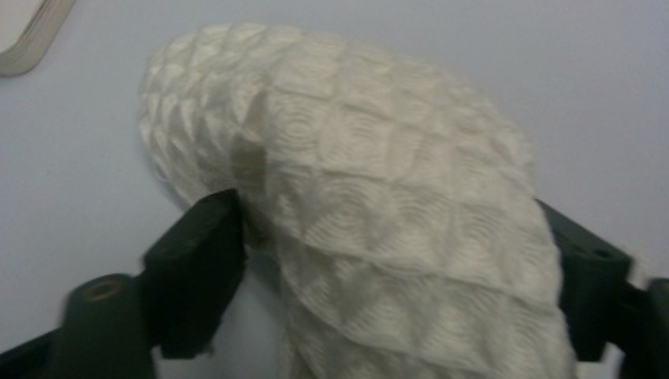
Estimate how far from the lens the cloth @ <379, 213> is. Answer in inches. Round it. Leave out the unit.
2
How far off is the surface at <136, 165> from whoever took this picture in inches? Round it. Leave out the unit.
5
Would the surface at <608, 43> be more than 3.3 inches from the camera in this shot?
Yes.
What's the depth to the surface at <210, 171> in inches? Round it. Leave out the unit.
3
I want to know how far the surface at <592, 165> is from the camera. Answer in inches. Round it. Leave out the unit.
5
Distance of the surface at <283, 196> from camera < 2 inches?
No.
